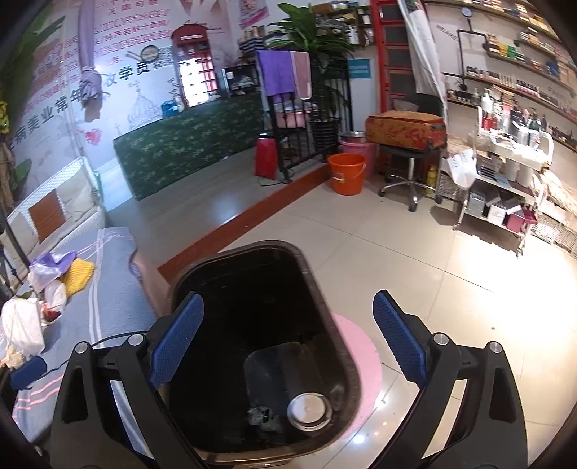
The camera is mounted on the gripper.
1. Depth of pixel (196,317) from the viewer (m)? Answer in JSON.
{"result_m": 0.097}
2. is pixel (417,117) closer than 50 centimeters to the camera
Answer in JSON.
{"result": false}
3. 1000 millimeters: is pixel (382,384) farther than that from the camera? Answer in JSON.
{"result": false}
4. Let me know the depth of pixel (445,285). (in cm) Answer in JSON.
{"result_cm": 83.8}
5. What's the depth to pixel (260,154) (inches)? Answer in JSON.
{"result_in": 65.6}
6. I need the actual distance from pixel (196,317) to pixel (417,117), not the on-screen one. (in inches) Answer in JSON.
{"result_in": 56.4}
